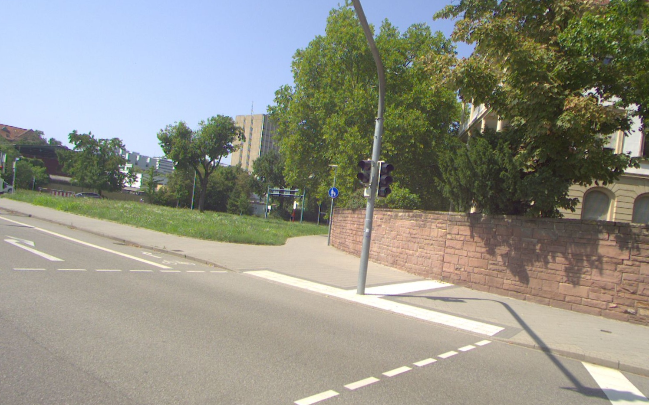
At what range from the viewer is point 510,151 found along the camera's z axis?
424 inches

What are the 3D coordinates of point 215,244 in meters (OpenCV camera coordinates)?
(-4.45, 1.68, 17.92)

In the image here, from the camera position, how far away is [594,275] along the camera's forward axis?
34.0 ft

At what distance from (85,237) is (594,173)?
54.5ft

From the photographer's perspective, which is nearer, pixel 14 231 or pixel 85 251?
pixel 85 251

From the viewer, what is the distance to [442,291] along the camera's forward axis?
11.9m

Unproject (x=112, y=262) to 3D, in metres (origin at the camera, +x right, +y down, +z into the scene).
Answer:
(-5.10, 1.42, 10.70)

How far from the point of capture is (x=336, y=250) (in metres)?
22.1

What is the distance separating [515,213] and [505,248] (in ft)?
3.89

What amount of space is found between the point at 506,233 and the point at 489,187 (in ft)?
5.79

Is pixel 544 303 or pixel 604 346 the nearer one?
pixel 604 346

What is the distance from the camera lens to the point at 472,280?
517 inches

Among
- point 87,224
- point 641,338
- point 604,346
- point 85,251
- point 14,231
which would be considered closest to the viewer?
point 604,346

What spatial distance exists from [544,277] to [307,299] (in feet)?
22.4

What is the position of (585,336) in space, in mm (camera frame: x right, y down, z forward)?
(5048, 2487, 7783)

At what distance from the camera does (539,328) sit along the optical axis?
8.26 m

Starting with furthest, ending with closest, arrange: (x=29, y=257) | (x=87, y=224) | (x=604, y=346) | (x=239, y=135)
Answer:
(x=239, y=135)
(x=87, y=224)
(x=29, y=257)
(x=604, y=346)

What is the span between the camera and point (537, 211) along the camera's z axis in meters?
11.5

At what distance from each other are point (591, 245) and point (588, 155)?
2.33 metres

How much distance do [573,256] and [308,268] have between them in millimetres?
7821

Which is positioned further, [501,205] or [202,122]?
[202,122]

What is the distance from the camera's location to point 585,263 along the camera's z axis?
34.6 feet

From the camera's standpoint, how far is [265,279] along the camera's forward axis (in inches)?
442
